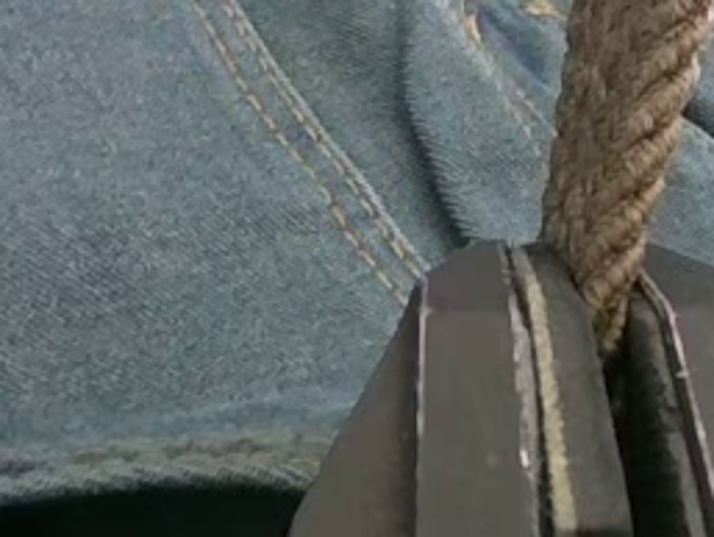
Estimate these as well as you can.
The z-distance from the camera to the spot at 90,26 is 20.1 centimeters.
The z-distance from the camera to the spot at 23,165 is 17.3 centimeters.
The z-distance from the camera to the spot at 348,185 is 18.9 centimeters.
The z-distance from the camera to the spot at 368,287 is 17.3 centimeters.
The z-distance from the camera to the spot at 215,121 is 19.2 centimeters.
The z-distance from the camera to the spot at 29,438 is 13.7 centimeters.
